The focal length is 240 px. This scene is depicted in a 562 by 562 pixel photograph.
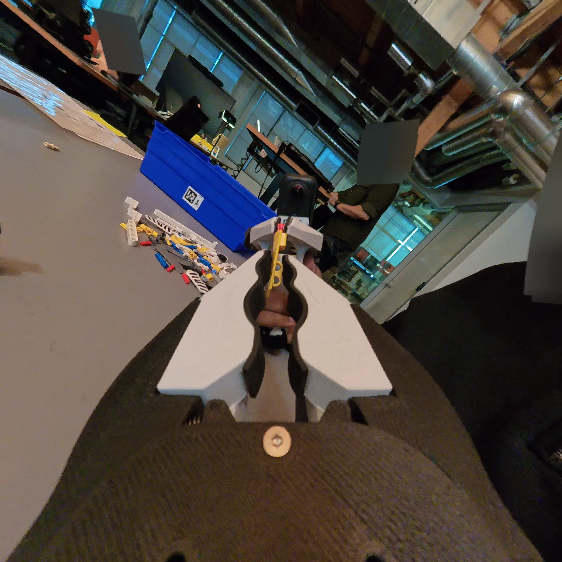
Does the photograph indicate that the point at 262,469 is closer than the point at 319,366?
Yes

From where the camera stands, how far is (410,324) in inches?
13.86

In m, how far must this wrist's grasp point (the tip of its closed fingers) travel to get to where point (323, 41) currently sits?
5.364

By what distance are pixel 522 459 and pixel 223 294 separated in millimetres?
249

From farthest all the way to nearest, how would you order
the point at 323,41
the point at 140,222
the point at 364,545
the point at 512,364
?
1. the point at 323,41
2. the point at 140,222
3. the point at 512,364
4. the point at 364,545

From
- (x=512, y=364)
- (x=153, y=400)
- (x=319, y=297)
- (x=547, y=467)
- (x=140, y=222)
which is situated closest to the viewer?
(x=153, y=400)

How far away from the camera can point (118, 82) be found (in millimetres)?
1942

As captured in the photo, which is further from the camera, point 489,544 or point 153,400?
point 153,400

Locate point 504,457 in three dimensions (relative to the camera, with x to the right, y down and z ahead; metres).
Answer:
(0.171, 0.135, 0.181)

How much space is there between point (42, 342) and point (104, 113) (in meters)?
2.957

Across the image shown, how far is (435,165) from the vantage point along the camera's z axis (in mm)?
3500

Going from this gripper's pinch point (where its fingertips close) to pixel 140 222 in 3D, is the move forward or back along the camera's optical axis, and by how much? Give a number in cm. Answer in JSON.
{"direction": "forward", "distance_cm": 15.5}

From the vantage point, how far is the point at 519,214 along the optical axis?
2504 mm

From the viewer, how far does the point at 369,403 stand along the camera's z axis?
0.201 ft

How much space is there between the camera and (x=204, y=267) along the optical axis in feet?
1.049

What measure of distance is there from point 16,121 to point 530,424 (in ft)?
2.118

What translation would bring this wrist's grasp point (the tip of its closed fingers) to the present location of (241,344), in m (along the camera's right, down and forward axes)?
(-0.013, 0.035, -0.076)

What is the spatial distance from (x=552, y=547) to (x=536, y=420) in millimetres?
77

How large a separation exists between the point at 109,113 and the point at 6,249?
2.835 m

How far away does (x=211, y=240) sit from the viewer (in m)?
0.447

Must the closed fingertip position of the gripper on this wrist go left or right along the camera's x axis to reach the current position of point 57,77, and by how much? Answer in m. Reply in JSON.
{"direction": "left", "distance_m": 1.688}

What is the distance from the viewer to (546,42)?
83.72 inches

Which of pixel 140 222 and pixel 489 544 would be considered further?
pixel 140 222

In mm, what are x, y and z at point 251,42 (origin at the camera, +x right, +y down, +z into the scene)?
(-557, -4507, 4463)

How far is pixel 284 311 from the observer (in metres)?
0.258

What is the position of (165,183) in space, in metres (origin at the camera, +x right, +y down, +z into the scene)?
(-0.236, -0.200, 0.482)

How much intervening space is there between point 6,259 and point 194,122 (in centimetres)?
256.8
